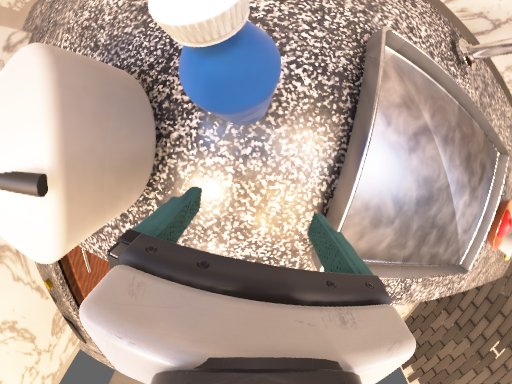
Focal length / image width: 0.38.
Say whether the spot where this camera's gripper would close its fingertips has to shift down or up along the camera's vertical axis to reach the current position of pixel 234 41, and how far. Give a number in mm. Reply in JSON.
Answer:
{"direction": "up", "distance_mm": 80}

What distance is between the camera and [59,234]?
9.3cm

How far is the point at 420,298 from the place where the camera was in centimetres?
37.3

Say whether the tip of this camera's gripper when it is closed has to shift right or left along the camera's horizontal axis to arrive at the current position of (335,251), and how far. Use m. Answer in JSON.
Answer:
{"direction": "right", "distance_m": 0.056}

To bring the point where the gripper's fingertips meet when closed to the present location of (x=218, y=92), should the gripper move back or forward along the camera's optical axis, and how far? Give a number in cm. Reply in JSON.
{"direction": "back", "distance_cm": 9.2}

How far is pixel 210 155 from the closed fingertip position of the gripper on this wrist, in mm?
125

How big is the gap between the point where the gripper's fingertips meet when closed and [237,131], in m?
0.126

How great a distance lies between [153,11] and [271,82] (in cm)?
8.1

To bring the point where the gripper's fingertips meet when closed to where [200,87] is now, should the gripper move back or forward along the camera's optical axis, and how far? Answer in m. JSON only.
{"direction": "back", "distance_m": 0.094}

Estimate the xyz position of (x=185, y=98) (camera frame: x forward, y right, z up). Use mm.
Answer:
(240, -100, 133)

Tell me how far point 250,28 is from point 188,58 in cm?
3.2

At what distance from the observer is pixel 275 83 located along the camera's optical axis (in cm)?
10.8

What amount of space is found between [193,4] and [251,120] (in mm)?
164

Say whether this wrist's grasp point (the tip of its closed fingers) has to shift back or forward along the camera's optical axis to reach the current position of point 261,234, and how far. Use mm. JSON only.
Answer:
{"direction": "forward", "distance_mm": 114}

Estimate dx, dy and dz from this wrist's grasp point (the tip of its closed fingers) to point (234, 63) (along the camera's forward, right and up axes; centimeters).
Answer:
(-11.1, -1.1, 7.8)

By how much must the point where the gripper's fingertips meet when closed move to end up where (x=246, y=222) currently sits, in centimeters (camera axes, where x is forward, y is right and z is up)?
(10.8, -1.5, -2.7)

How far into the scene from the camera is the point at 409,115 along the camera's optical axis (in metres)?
0.223

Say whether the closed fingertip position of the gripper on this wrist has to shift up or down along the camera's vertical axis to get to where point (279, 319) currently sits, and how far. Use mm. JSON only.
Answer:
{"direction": "down", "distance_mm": 17}

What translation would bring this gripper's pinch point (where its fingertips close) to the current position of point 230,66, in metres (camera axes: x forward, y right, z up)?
(-0.110, -0.013, 0.077)

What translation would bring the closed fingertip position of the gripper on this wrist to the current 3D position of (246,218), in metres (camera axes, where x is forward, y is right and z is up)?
(0.106, -0.015, -0.021)
